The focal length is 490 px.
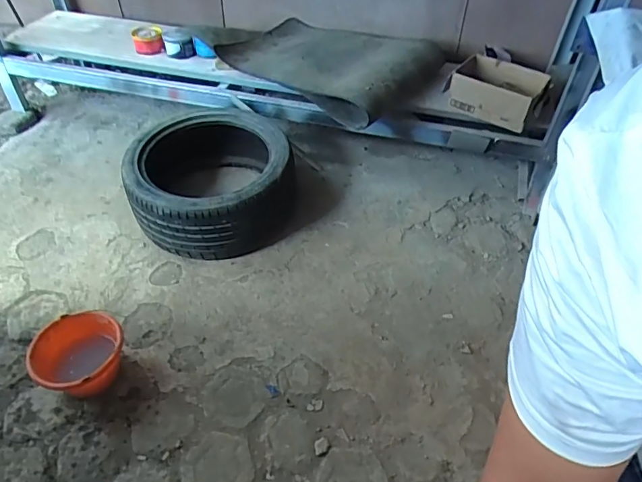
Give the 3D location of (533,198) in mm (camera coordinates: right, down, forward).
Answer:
(788, -156, 1807)

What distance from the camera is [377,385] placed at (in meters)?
1.462

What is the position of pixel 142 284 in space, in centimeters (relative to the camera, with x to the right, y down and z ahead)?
(-61.0, 14.9, 166.9)

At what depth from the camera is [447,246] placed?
5.908ft

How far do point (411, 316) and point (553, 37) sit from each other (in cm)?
134.7

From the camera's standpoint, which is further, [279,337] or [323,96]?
[323,96]

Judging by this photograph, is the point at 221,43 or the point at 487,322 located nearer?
the point at 487,322

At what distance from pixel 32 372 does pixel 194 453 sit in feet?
1.523

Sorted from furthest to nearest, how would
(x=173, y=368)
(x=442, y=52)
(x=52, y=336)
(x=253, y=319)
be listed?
(x=442, y=52), (x=253, y=319), (x=173, y=368), (x=52, y=336)

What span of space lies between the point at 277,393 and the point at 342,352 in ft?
0.787

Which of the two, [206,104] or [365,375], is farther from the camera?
[206,104]

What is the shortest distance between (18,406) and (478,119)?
5.524ft

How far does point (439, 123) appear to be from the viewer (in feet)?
5.692

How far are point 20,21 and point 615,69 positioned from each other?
236.3cm

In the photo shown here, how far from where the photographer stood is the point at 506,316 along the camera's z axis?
158.5 centimetres

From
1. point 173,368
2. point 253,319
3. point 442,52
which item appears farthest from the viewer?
point 442,52

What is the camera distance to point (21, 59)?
6.796 feet

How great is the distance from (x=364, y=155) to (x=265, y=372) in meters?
1.081

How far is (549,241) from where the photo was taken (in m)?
0.259

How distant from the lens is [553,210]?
0.815 ft

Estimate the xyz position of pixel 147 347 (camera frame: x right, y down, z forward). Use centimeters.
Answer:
(-53.9, 33.0, 151.5)

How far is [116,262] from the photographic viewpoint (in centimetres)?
171.8

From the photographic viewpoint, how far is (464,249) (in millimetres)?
1781
